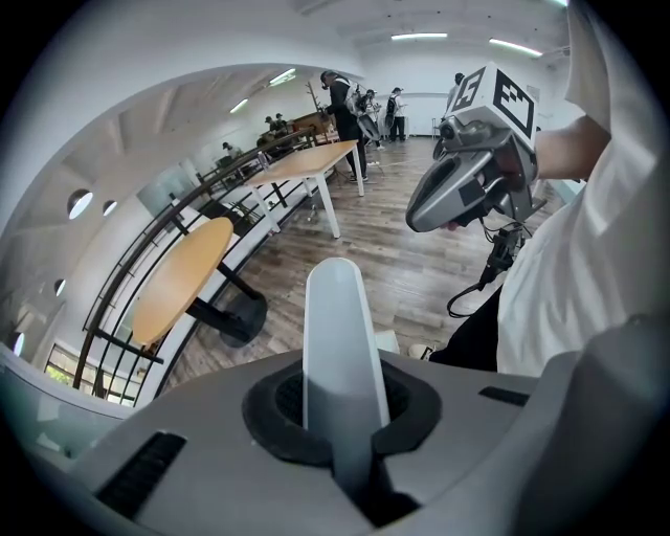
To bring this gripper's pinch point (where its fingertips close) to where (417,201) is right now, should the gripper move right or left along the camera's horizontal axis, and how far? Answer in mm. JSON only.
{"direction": "right", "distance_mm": 77}

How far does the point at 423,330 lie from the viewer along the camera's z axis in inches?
36.81

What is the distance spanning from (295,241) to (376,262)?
3.219 feet

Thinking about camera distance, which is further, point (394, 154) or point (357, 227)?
point (394, 154)

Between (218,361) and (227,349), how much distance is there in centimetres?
15.1

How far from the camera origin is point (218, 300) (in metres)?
1.537

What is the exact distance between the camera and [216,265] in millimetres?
657

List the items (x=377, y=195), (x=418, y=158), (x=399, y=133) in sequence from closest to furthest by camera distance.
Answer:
(x=377, y=195), (x=418, y=158), (x=399, y=133)

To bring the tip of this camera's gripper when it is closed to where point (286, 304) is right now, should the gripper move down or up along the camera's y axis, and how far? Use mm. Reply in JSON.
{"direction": "down", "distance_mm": 261}

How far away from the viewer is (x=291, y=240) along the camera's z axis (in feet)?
6.067

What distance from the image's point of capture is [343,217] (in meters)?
1.908

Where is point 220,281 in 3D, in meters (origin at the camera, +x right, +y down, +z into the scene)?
(-1.376, 0.160, 1.635)

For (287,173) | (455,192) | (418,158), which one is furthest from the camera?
(418,158)

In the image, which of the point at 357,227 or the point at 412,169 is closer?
the point at 357,227

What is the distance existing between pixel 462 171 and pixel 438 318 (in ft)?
3.650

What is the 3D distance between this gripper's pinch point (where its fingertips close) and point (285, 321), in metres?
1.237

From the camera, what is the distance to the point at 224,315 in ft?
4.334

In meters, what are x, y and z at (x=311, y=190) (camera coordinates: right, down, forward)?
(-0.430, -1.344, 2.559)

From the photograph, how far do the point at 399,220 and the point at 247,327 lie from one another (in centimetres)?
185.2

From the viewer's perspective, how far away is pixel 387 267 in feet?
4.295

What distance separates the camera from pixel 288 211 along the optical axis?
2.205m

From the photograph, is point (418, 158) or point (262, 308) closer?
point (262, 308)

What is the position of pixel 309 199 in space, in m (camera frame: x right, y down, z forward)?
(-0.442, -1.118, 2.453)

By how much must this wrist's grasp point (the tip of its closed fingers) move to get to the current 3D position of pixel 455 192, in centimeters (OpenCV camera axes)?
(10.0, -12.2, 0.5)

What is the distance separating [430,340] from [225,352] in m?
1.623

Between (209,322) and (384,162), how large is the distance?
3740mm

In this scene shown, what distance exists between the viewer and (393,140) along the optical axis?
13.670ft
